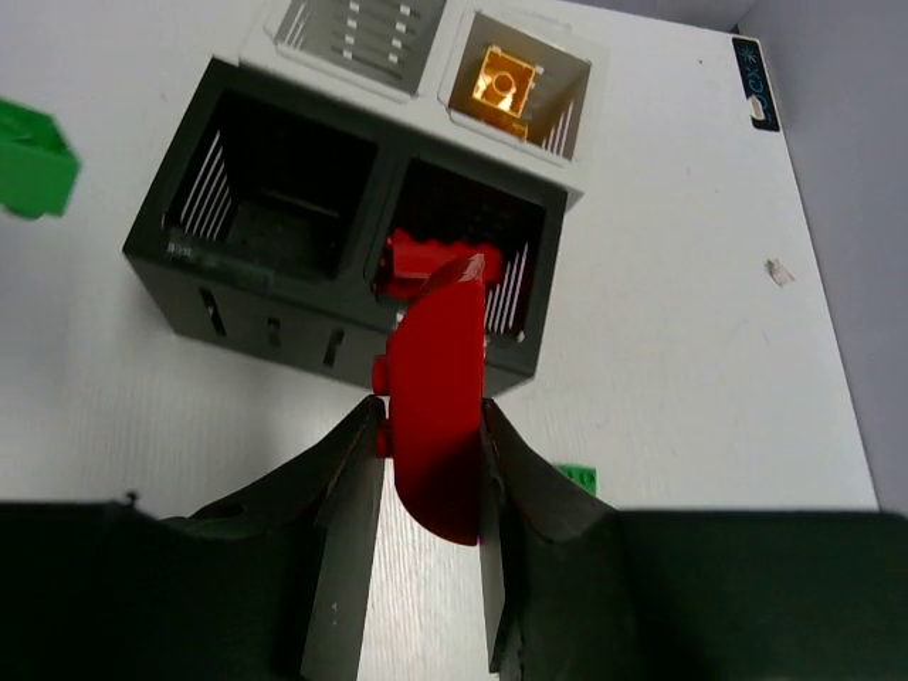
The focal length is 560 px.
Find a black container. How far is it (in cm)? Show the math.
Location: (281, 190)
Endpoints: (308, 370), (394, 122)
Apparent size = sqrt((394 - 308)**2 + (370 - 122)**2) = 262 px
Physical size ~ 15.2 cm
Depth = focal length * physical size / apparent size = 560 * 15.2 / 262 = 32.5 cm
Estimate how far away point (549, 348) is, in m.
0.419
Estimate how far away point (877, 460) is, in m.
0.474
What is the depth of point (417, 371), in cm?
12.1
